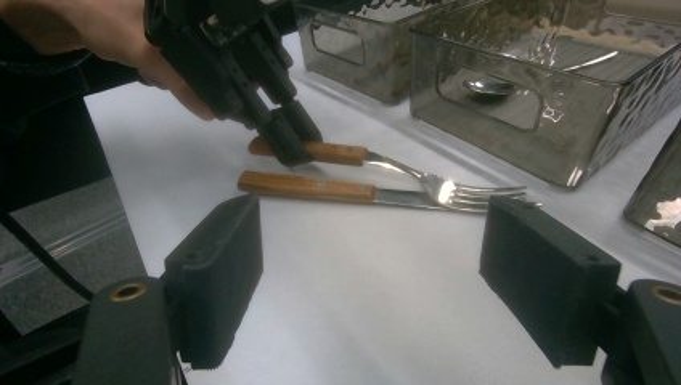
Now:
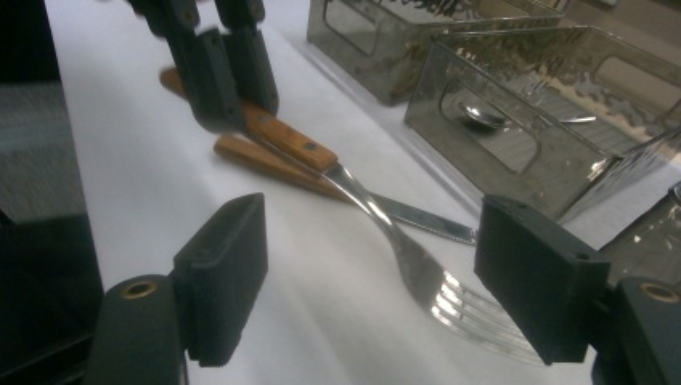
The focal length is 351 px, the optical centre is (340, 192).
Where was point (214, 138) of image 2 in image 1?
[237, 178]
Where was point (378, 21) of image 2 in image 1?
[360, 31]
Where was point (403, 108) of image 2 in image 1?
[407, 102]
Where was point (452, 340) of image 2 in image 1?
[498, 311]
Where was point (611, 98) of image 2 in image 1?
[629, 26]
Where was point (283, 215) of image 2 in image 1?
[311, 231]
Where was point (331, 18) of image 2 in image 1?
[322, 43]
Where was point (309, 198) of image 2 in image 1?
[332, 209]
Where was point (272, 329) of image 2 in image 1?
[318, 335]
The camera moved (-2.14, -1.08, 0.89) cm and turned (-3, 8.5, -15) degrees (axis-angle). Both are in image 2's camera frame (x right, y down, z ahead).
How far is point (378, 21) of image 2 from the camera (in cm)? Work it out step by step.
Same point in image 1: (360, 31)
Lens distortion: small
With the camera's turn undone = (360, 31) rotated by (3, -8.5, 15) degrees = (353, 14)
Parallax in x = 353 − 378 = -25 px
Pixels from centre = 353 − 340 = 13 px
Depth = (focal length × move right − pixels from centre × move ahead) / parallax = (351 × (-2.14) − 13 × 0.89) / (-25) = (-751.14 − 11.57) / (-25) = -762.71 / (-25) = 30.5 cm
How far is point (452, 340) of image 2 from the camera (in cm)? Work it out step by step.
Same point in image 1: (498, 311)
Lens distortion: small
With the camera's turn undone = (498, 311) rotated by (3, -8.5, 15) degrees = (406, 314)
Parallax in x = 406 − 452 = -46 px
Pixels from centre = 406 − 340 = 66 px
Depth = (focal length × move right − pixels from centre × move ahead) / parallax = (351 × (-2.14) − 66 × 0.89) / (-46) = (-751.14 − 58.74) / (-46) = -809.88 / (-46) = 17.6 cm
